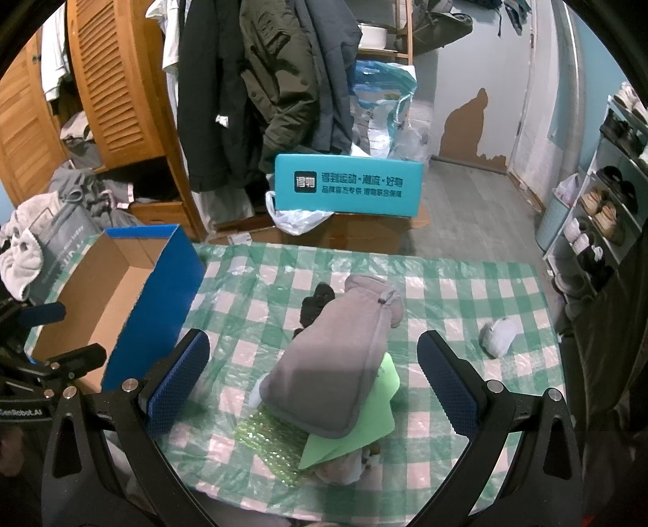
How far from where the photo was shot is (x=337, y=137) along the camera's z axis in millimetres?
529

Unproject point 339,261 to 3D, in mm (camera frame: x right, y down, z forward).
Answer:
(42, -2, 401)

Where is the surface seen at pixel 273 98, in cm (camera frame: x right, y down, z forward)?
(-10.4, -42.8, 54.9)

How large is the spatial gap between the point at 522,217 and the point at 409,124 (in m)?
1.133

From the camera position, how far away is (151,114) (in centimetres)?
56.5

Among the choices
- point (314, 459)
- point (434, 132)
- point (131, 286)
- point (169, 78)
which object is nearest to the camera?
point (314, 459)

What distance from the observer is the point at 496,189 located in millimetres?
1224

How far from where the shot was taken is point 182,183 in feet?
2.631

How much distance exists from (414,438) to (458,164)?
172.1 centimetres

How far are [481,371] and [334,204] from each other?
0.457m

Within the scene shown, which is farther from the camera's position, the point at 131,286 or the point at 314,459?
the point at 131,286

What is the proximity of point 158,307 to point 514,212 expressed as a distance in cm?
160.7

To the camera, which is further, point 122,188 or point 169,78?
point 122,188

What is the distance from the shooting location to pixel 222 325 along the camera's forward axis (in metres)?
0.333

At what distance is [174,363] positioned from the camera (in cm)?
7.4

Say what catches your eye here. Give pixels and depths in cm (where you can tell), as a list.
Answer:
- shoe rack [608, 194]
- teal carton [348, 186]: 54.5 cm
- black glove [316, 304]: 31.7 cm
- green checked tablecloth [446, 292]: 35.8 cm
- small grey sock [498, 336]: 26.3 cm
- green foam sheet [365, 430]: 21.5 cm

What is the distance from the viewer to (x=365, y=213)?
0.580 meters

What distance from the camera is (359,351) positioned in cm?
25.8
